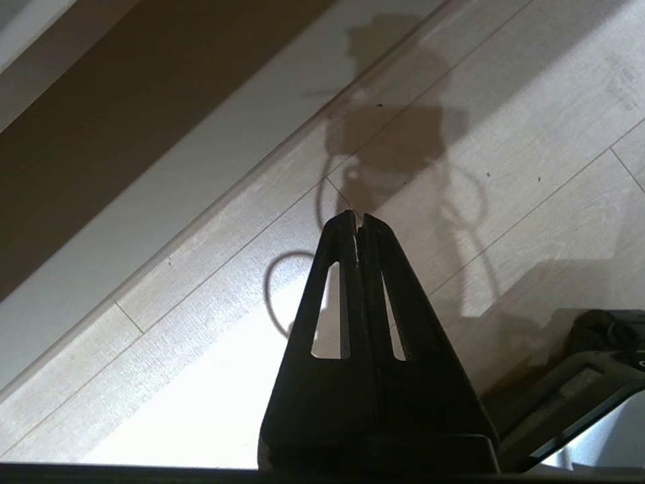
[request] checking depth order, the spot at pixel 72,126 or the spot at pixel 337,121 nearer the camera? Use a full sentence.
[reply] When the spot at pixel 72,126 and the spot at pixel 337,121 are compared by distance to the camera, the closer is the spot at pixel 72,126.
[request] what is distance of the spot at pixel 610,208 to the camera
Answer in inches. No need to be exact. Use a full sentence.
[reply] From the viewpoint of this photo, the spot at pixel 610,208 is 21 inches away.
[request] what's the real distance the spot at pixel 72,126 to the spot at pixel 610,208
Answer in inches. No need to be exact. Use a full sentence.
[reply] Going straight from the spot at pixel 72,126 to the spot at pixel 610,208 covers 25 inches.
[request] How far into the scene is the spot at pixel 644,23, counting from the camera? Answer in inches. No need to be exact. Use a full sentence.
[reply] The spot at pixel 644,23 sits 20 inches from the camera.
